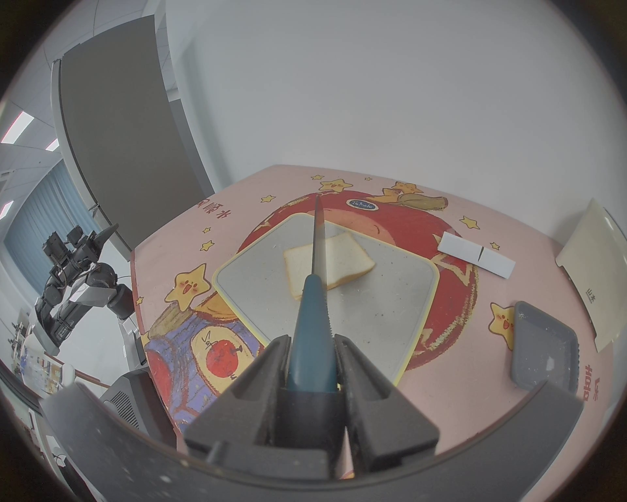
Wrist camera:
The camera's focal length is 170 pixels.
Operator: At what distance from the camera does pixel column 187, row 302 appear?
Robot: 19.9 centimeters.
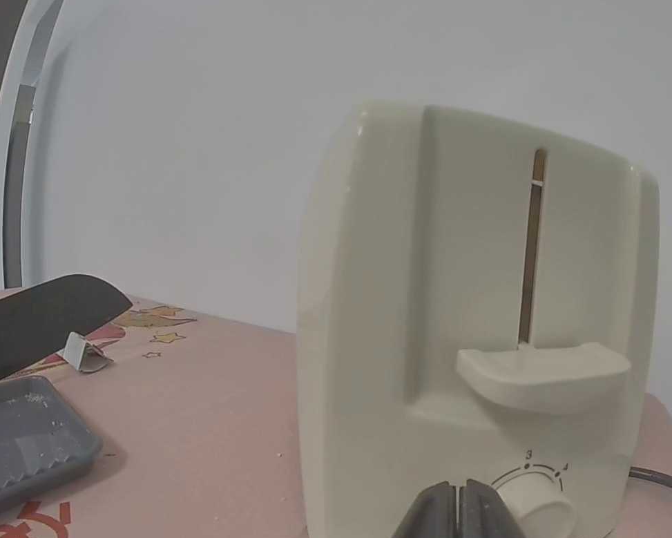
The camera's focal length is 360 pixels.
Operator: At what distance from the camera does pixel column 635, row 302 appear?
Robot: 9.1 centimeters.
